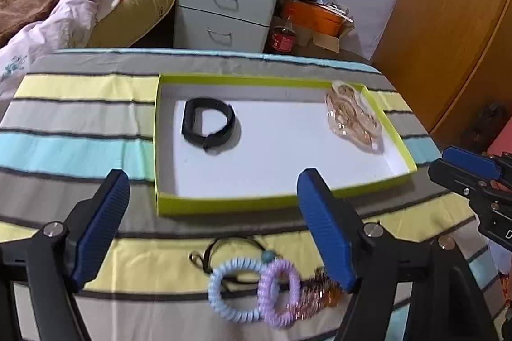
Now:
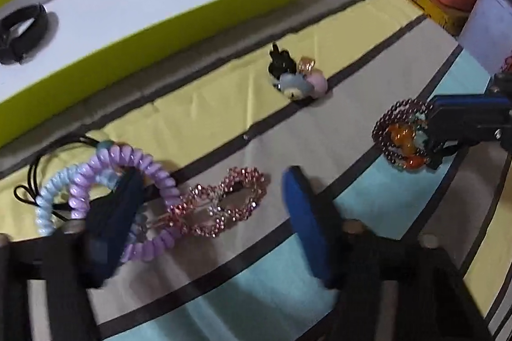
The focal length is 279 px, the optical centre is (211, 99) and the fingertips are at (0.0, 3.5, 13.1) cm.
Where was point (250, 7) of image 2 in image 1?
[374, 189]
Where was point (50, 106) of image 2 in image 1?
[236, 209]
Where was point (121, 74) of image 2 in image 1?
[284, 206]
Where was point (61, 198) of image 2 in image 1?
[225, 272]
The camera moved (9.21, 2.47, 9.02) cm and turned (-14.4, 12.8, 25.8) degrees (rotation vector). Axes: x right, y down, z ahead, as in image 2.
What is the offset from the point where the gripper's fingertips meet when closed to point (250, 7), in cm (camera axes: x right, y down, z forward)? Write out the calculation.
In image 1: (374, 189)
Lens distortion: too large to triangulate
Depth ≈ 19.2 cm
Right of the camera ≈ 2.8 cm
Down from the camera ≈ -6.7 cm
Offset = (right, down, depth) - fingertips = (2.8, -6.7, 19.2) - (0.0, 3.5, 13.1) = (2.8, -10.2, 6.1) cm
Between the fingers? no
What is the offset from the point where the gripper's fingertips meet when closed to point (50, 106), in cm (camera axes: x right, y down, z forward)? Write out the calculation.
In image 1: (236, 209)
Lens distortion: too large to triangulate
Depth ≈ 14.6 cm
Right of the camera ≈ -9.6 cm
Down from the camera ≈ 0.4 cm
Offset = (right, down, depth) - fingertips = (-9.6, 0.4, 14.6) - (0.0, 3.5, 13.1) = (-9.6, -3.1, 1.5) cm
Between the fingers? no
